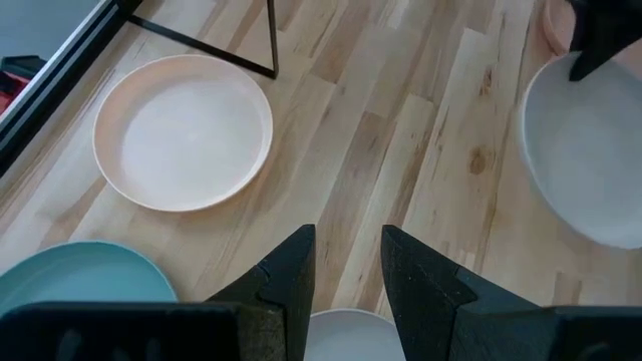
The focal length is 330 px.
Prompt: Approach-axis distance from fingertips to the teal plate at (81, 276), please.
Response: 163 millimetres.

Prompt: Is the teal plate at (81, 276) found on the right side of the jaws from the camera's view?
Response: No.

